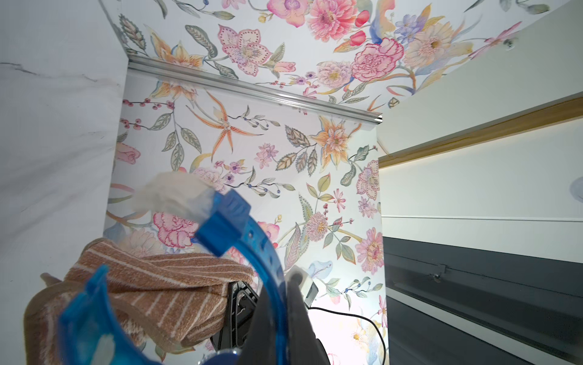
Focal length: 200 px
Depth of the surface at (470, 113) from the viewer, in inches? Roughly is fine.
Estimated at 59in.
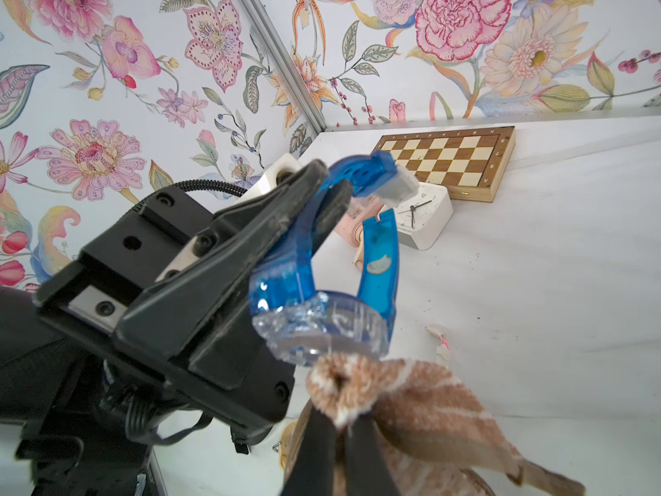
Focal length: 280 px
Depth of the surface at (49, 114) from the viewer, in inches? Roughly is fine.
Estimated at 19in.
